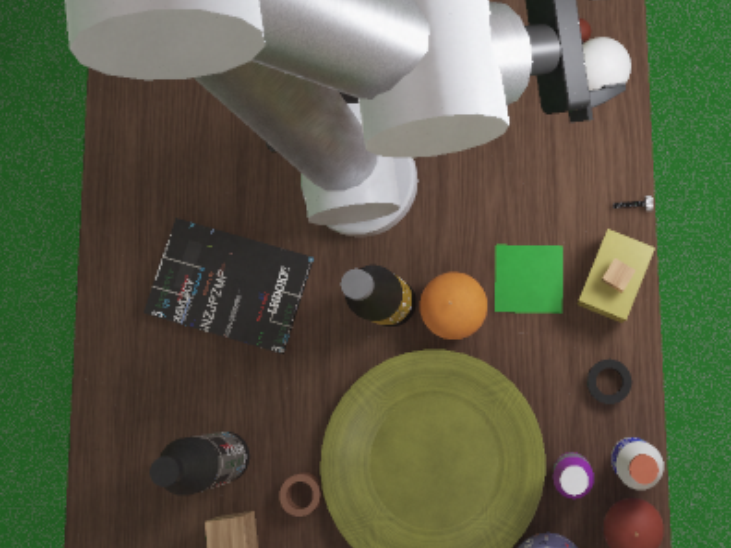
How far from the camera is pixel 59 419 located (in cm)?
215.2

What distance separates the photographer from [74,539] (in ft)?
4.056

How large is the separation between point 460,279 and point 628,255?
7.77 inches

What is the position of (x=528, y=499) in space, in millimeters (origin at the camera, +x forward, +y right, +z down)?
(1125, 191, 263)

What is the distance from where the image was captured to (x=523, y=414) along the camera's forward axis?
1137 millimetres

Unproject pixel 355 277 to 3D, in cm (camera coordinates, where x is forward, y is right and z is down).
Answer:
(97.3, -0.9, 0.3)

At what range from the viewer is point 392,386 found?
1174 mm

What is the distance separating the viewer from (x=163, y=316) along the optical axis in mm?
1235

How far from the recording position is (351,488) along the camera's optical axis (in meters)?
1.170

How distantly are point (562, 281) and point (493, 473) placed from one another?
9.57 inches

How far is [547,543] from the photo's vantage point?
1.054 metres

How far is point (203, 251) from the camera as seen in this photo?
1.235m

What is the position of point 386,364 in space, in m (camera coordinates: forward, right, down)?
(1.171, 0.027, 0.108)

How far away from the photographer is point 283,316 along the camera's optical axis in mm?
1207
